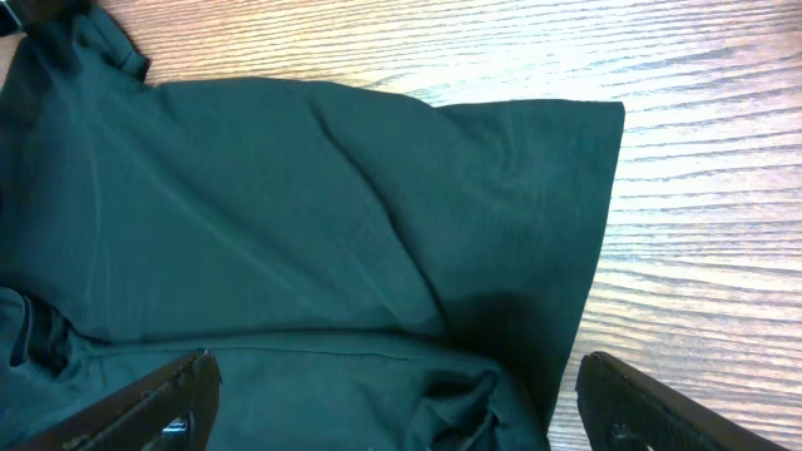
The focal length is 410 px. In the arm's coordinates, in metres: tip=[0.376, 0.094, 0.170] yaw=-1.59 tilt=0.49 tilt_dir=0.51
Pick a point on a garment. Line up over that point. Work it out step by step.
Garment: at (338, 232)
Spot straight below the gripper: (468, 275)
Gap right in the picture ≈ -0.092 m
Gap up in the picture ≈ 0.026 m
Picture right, in the arm's axes = (cos(yaw), sin(yaw)) = (cos(-1.59), sin(-1.59)) = (-0.019, -1.000)
Picture up, in the arm's axes = (-sin(yaw), cos(yaw)) = (1.000, -0.019)
Move = gap right × picture right + gap up × picture up = -0.092 × (-0.019, -1.000) + 0.026 × (1.000, -0.019) = (0.028, 0.092) m
New position = tip + move = (0.376, 0.094) + (0.028, 0.092) = (0.404, 0.186) m
Length of the move = √(0.028² + 0.092²) = 0.096 m
Lined up to begin with (within 0.02 m)? 0.096 ≥ 0.02, so no
